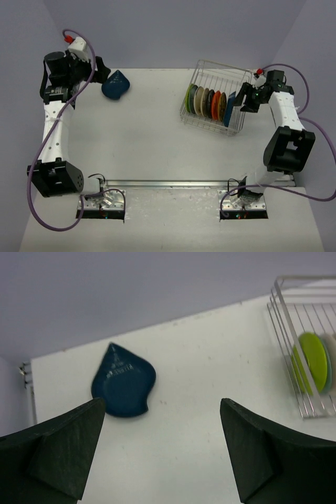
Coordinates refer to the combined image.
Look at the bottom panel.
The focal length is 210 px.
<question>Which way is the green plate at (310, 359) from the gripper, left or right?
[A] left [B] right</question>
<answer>B</answer>
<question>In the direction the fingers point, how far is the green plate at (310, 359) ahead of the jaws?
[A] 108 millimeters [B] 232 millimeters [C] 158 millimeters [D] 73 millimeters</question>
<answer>B</answer>
